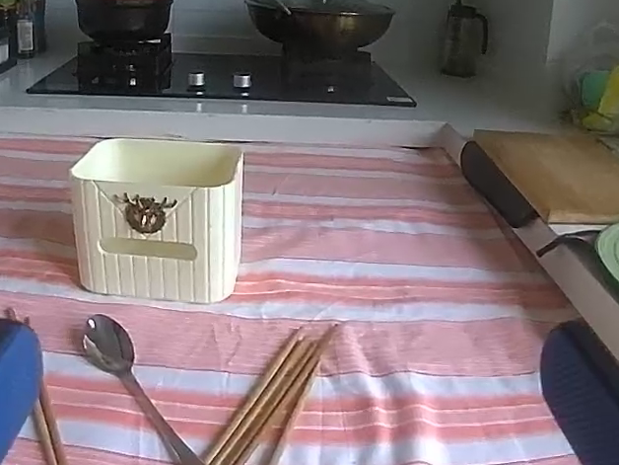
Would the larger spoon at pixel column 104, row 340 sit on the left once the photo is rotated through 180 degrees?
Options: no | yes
no
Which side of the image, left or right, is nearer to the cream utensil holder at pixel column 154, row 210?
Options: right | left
left
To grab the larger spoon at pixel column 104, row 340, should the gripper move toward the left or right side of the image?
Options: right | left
left
